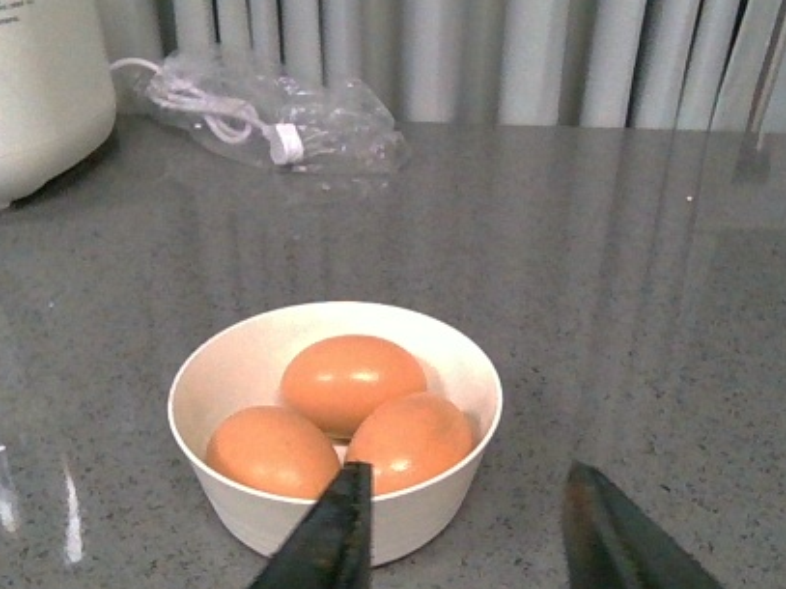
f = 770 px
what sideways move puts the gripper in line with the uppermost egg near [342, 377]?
Left: 2.8 cm.
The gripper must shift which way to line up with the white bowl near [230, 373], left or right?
Left.
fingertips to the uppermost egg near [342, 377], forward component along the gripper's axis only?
16.8 cm.
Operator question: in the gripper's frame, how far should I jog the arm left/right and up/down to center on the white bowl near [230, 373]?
Left: 7.2 cm and down: 10.2 cm.
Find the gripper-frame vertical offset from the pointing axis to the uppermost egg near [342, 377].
Down: 9.9 cm.
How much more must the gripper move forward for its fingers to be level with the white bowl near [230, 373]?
17.4 cm.
